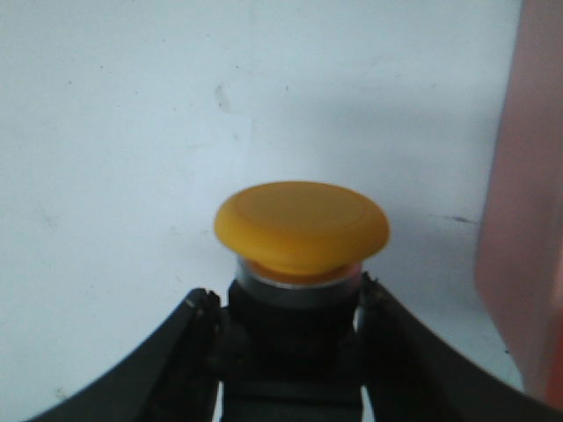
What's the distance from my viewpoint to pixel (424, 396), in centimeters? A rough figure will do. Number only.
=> 7
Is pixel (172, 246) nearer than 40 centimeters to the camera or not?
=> Yes.
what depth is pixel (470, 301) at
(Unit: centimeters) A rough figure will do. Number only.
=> 24
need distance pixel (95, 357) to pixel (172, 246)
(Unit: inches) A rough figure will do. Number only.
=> 4
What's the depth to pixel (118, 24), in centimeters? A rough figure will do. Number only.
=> 25
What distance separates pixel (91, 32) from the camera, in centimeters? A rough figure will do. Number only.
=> 25
